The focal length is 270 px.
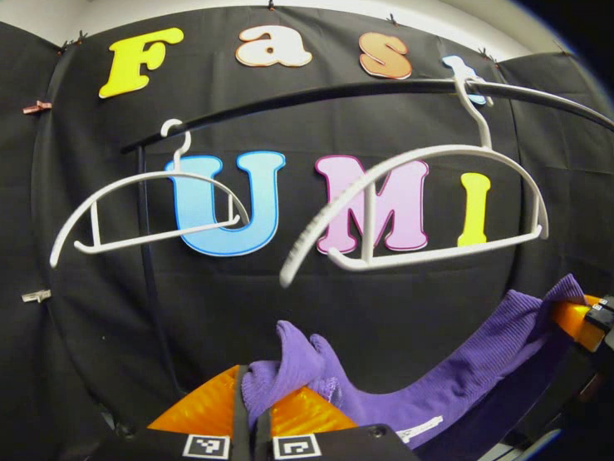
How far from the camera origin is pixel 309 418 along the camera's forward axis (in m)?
0.080

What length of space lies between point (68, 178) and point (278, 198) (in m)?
0.663

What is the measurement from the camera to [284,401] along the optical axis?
0.094 metres

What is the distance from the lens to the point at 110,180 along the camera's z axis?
594 mm

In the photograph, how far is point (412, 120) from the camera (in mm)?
710

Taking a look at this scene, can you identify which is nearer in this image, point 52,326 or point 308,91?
point 308,91

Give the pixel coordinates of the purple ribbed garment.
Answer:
(452, 386)

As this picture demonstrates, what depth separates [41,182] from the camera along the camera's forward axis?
0.507 metres

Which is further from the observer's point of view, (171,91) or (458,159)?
(458,159)

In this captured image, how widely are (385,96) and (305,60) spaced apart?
0.890 feet

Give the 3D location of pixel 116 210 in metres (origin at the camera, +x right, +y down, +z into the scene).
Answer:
(-0.539, -0.073, 0.617)

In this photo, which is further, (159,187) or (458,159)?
(458,159)

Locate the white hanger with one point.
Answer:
[427, 203]

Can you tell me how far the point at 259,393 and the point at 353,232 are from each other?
0.640 m

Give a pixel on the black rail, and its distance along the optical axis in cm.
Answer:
(352, 91), 23.7 cm

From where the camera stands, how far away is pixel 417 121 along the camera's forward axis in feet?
2.337

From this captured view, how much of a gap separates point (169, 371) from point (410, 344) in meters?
0.744

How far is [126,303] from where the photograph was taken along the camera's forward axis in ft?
2.167

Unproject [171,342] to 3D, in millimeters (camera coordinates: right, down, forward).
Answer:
(-419, 414, 702)

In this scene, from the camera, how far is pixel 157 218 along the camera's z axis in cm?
63.3
